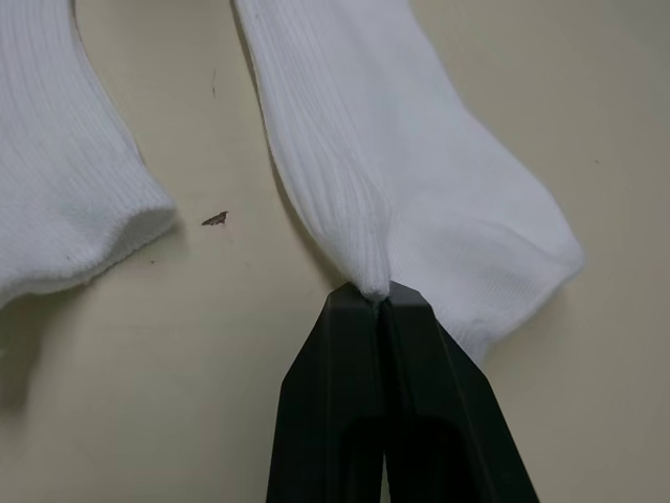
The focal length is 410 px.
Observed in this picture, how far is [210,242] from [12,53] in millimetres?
73

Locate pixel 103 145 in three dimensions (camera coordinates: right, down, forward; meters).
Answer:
(-0.061, -0.027, 0.106)

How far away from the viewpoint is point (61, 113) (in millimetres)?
106

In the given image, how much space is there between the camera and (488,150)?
0.447 feet

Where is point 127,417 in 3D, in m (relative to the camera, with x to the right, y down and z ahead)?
(-0.046, 0.037, 0.089)

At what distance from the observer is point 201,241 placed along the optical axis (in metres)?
0.106

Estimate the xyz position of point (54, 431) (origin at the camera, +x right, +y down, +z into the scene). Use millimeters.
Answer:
(-59, 39, 86)

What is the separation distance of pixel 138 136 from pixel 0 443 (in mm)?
77

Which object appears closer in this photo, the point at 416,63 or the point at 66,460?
the point at 66,460

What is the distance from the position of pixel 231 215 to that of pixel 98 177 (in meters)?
0.034

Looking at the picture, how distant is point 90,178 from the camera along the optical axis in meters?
0.103

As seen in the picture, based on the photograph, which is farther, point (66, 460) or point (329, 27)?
point (329, 27)

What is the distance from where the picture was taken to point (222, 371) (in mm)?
97

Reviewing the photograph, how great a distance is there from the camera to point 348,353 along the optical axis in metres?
0.066

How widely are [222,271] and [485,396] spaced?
7.0 centimetres

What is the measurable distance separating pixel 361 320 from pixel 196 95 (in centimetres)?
9.3

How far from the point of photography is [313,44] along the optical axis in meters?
0.133

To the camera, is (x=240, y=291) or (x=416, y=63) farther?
(x=416, y=63)

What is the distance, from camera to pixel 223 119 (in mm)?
124

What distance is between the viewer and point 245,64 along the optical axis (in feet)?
0.449

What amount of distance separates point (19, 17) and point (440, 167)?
12.6 cm
